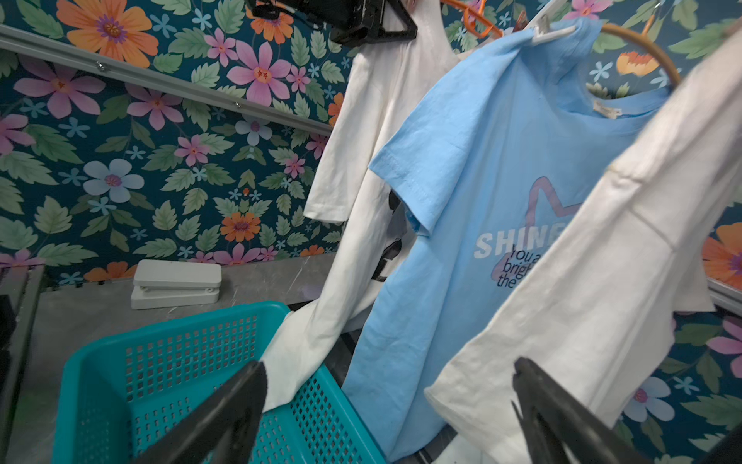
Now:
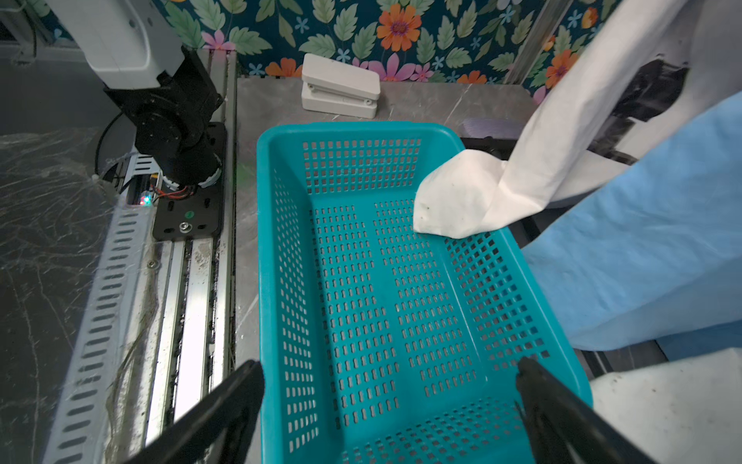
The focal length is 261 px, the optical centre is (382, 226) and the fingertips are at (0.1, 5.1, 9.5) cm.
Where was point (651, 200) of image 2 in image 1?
[382, 329]
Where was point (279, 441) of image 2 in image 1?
out of view
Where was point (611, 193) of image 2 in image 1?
[368, 330]
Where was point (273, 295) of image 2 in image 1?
out of view
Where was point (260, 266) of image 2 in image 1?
out of view
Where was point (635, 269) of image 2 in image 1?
[399, 373]
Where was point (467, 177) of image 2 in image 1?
[290, 338]
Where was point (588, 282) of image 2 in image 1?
[384, 393]
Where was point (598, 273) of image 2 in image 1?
[386, 384]
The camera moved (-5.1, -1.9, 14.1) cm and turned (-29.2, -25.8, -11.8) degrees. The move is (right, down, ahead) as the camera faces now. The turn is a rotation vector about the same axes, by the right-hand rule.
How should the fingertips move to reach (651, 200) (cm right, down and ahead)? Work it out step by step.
In image 1: (382, 329)
Lens distortion: small
With the camera's turn undone = (382, 329) rotated by (29.2, 25.8, 11.8) degrees = (497, 203)
Parallax in x = 497 - 651 = -154 px
Pixels from centre = 497 - 382 = 115 px
Depth = (focal length × move right - pixels from centre × move ahead) / parallax = (261 × (-5.1) - 115 × 14.1) / (-154) = (-1331.1 - 1621.5) / (-154) = -2952.6 / (-154) = 19.2 cm
Right of the camera = (x - centre x) × depth / focal length = (651 - 382) × 19.2 / 261 = 19.8 cm
Down from the camera = (y - centre y) × depth / focal length = (200 - 226) × 19.2 / 261 = -1.9 cm
Offset = (right, down, depth) - fingertips = (19.8, -1.9, 19.2) - (0.1, 5.1, 9.5) = (19.7, -7.0, 9.7) cm
Would closing now pinch that exact spot? no
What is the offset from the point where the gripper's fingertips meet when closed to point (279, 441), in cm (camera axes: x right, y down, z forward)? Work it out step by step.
In image 1: out of view, so can't triangulate
Depth ≈ 16.9 cm
Right of the camera ≈ -6.8 cm
Down from the camera ≈ 13.1 cm
Offset = (right, down, depth) - fingertips = (-6.8, 13.1, 16.9) - (0.1, 5.1, 9.5) = (-6.9, 8.0, 7.4) cm
Would closing now pinch that exact spot? no
